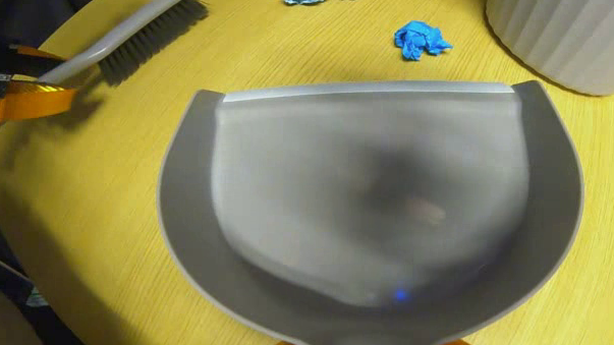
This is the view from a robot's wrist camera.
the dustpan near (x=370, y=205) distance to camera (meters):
0.168
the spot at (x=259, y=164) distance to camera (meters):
0.187
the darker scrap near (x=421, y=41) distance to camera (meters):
0.254
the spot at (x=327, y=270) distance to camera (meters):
0.159
